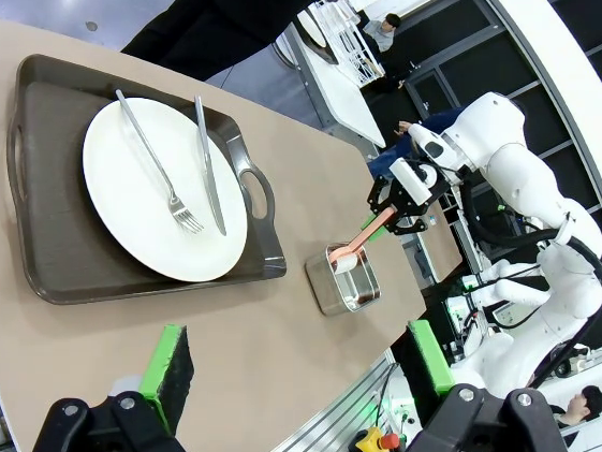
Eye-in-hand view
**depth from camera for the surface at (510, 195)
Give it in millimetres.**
Around 574 millimetres.

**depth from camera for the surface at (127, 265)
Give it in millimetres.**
Around 383 millimetres.

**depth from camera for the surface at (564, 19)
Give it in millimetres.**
Around 3199 millimetres.

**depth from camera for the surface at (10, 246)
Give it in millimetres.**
Around 278 millimetres.

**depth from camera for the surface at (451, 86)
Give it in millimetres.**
Around 4194 millimetres.

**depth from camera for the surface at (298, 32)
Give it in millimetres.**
Around 1444 millimetres.

